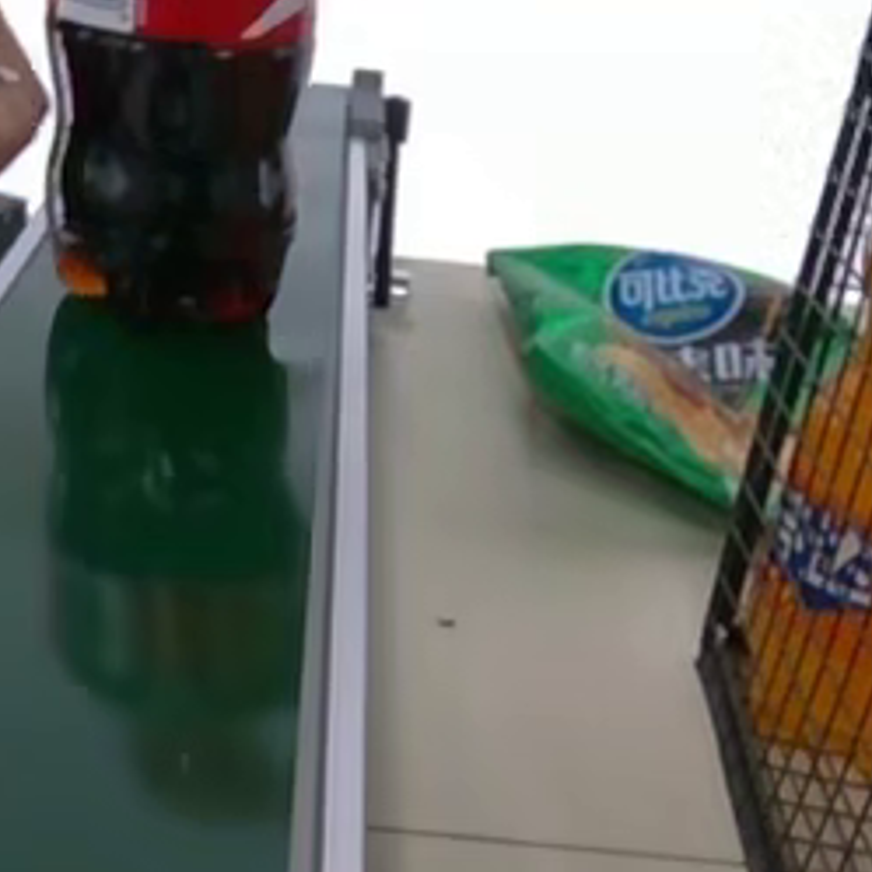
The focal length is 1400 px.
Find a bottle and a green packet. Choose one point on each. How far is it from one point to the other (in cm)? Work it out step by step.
Bottle: at (190, 54), depth ≈ 29.8 cm
Green packet: at (663, 355), depth ≈ 47.1 cm
Difference in the image plane ≈ 14.9 cm
Depth difference = 47.1 − 29.8 = 17.3 cm
Total distance = √(difference in the image plane² + depth difference²) = √(14.9² + 17.3²) = 22.8 cm
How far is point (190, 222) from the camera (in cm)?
31.9
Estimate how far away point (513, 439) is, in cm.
45.5
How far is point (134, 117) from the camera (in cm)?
30.7
